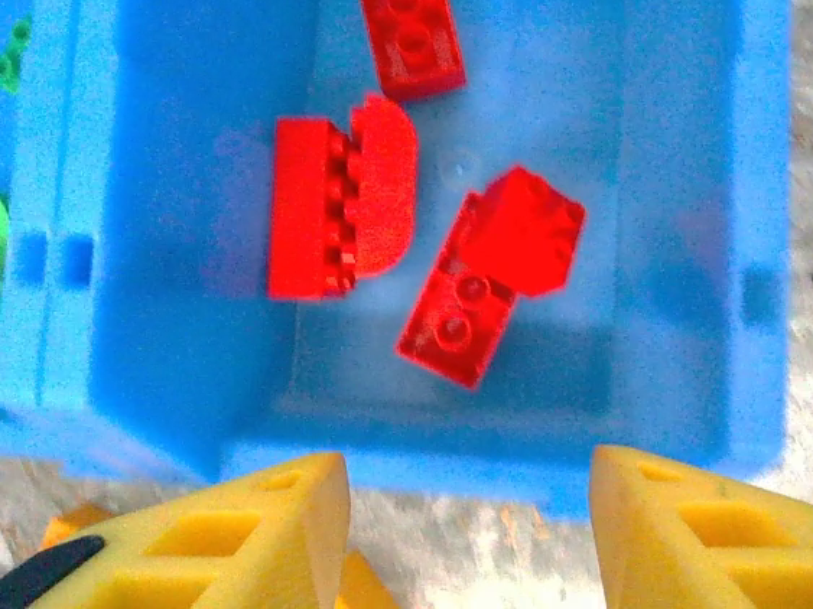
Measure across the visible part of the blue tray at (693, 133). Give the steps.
Real span: about 16.2 cm
Edges: (12, 219), (787, 219)
Apparent span = 787 - 12 = 775 px
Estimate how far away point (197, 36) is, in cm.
15.1
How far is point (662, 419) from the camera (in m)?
0.15
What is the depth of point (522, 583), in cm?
21.6
